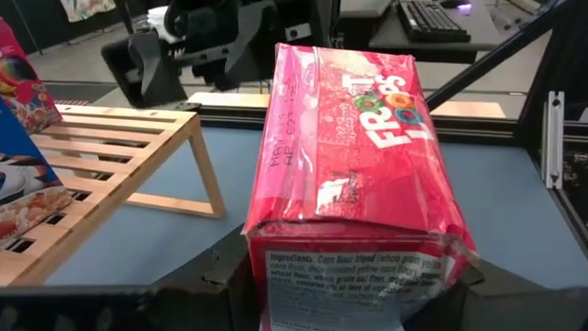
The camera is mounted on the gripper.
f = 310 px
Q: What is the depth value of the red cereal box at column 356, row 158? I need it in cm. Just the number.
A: 6.2
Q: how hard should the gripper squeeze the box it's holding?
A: Gently, thin cardboard crushes easily.
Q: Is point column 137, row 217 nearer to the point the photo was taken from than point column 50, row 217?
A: nope
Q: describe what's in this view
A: A gripper holds a red Froot Loops box above a blue surface, with a slatted wooden rack holding more boxes on the left and black robot hardware and a desk behind.
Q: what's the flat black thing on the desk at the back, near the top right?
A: It's a computer keyboard.
